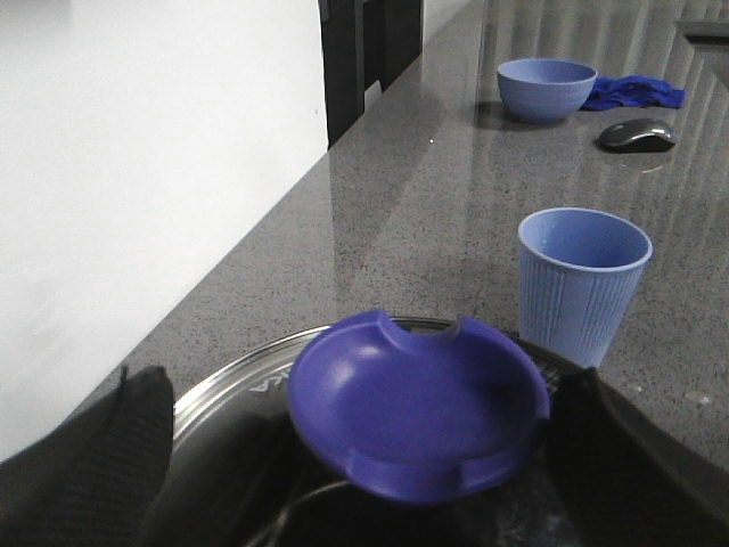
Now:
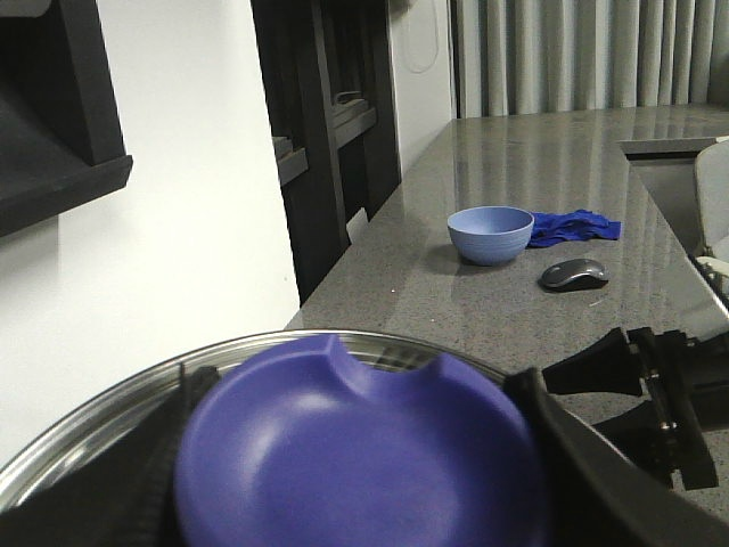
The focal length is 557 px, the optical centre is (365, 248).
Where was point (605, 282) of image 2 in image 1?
[671, 145]
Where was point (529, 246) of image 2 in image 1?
[583, 108]
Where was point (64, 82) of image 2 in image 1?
out of view
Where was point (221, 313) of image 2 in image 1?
[251, 130]
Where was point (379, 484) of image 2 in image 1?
moved
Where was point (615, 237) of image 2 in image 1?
[677, 105]
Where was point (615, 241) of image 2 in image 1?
[676, 109]
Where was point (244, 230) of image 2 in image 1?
[279, 38]
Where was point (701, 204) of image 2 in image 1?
out of view
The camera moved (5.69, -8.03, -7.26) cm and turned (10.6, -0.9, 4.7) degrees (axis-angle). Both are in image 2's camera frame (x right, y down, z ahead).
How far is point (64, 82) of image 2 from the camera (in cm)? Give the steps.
Same point in image 1: out of view, so can't triangulate
Depth ≈ 35.9 cm
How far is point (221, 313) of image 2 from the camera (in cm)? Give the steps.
Same point in image 1: (251, 130)
Lens distortion: small
With the camera's turn undone = (251, 130) rotated by (-10.6, 0.9, -4.7) degrees = (257, 244)
Shift in y = 244 - 313 = -69 px
Pixels from centre = 244 - 248 = -4 px
Depth = (focal length × move down - pixels from centre × move ahead) / shift = (557 × (-8.03) - (-4) × (-7.26)) / (-69) = (-4472.71 - 29.04) / (-69) = -4501.75 / (-69) = 65.2 cm
